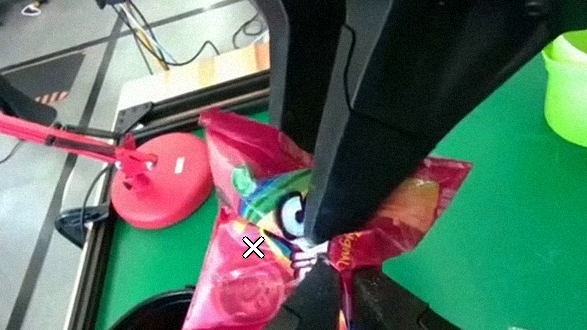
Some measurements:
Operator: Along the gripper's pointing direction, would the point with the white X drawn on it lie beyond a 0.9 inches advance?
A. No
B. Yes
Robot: A
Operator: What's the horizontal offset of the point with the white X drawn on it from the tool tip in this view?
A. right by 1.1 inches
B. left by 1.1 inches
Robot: B
